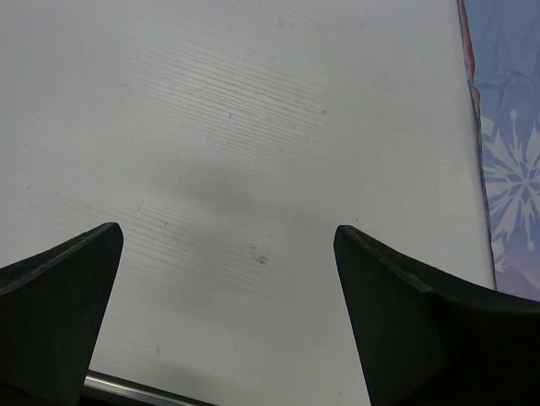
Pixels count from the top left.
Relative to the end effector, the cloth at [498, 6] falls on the right.
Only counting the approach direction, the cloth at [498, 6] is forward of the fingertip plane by 8.2 inches.
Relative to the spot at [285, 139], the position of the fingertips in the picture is lower.
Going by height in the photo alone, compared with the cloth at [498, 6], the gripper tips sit lower.
